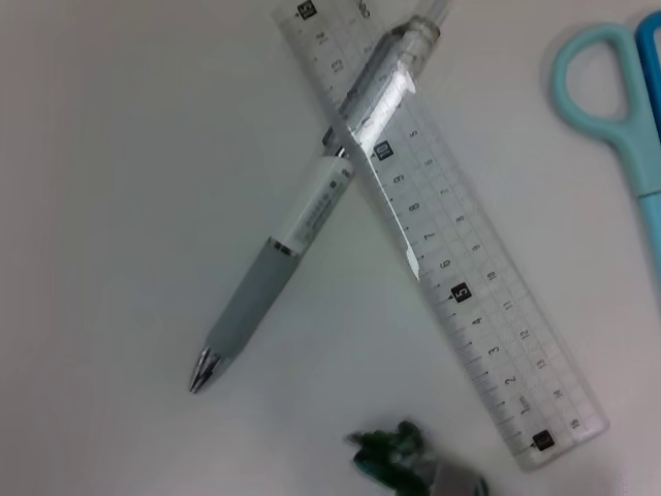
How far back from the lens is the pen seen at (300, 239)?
0.197 m
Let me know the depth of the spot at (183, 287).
0.205 m
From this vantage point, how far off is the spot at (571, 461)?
0.184 m
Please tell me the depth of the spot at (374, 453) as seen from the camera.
0.189 m
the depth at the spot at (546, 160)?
0.193 m
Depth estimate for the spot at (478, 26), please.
0.200 m
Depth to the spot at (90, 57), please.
0.219 m
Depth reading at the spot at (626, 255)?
0.187 m
